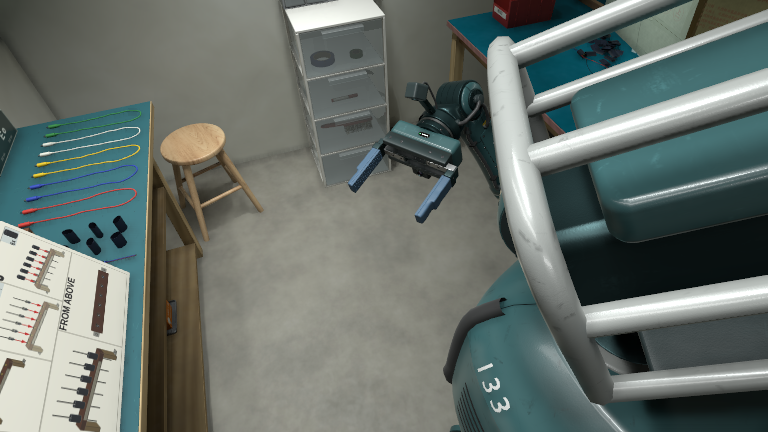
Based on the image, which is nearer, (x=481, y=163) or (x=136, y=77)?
(x=481, y=163)

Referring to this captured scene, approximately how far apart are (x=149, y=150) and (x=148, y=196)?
224 mm

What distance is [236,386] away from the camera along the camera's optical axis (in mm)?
1742

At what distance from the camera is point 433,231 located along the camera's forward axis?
7.349 feet

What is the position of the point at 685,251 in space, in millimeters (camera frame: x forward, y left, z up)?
(234, -156, -18)

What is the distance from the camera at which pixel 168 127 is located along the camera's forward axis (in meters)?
2.37

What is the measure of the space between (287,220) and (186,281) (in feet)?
1.90

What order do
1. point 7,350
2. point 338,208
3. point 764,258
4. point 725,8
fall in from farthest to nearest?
1. point 338,208
2. point 725,8
3. point 7,350
4. point 764,258

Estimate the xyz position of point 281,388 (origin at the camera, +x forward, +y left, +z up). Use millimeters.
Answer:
(1729, 392, -660)

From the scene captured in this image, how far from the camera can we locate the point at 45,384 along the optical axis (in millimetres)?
784

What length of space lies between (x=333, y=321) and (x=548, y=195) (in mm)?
1742

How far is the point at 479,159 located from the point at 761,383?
590 millimetres

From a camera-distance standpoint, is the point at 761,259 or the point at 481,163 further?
the point at 481,163

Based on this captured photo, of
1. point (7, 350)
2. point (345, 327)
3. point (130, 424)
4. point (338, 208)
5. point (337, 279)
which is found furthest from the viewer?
point (338, 208)

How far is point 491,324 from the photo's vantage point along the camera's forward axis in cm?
39.5

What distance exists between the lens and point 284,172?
2.60 meters

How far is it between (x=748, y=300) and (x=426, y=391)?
1646 mm

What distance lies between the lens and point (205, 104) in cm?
235.2

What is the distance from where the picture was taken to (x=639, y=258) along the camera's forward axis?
0.793ft

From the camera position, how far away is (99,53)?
6.655 ft

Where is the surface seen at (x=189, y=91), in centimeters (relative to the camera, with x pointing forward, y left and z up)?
(227.8, 98.1, 62.8)

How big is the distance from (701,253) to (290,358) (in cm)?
175.6
